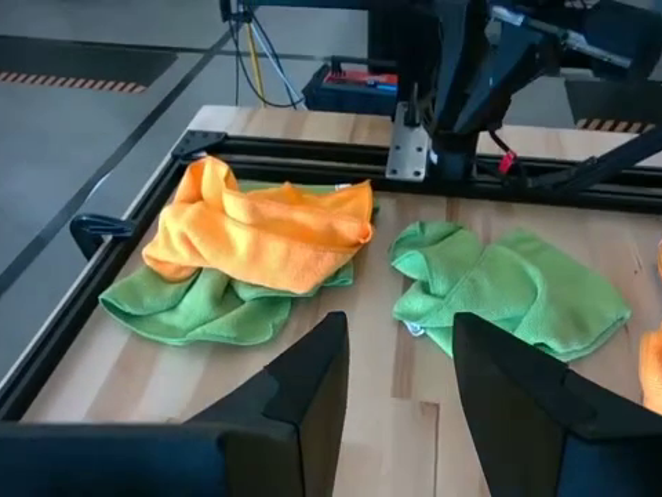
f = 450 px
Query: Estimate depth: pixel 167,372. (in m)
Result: 0.428 m.
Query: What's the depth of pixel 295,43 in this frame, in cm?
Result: 290.2 cm.
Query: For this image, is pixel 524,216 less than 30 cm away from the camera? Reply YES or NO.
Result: NO.
